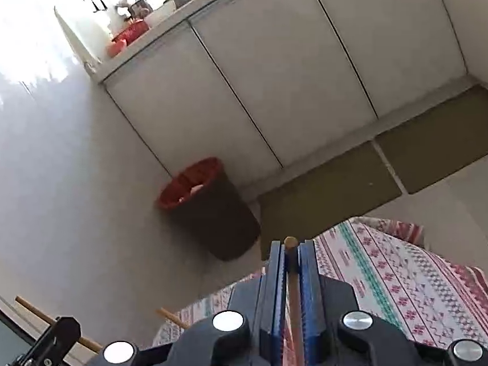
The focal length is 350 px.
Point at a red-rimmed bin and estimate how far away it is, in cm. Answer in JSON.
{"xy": [202, 199], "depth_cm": 105.6}
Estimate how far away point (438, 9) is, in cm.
105.8
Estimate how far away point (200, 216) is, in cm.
108.1
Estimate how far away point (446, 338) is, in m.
0.376
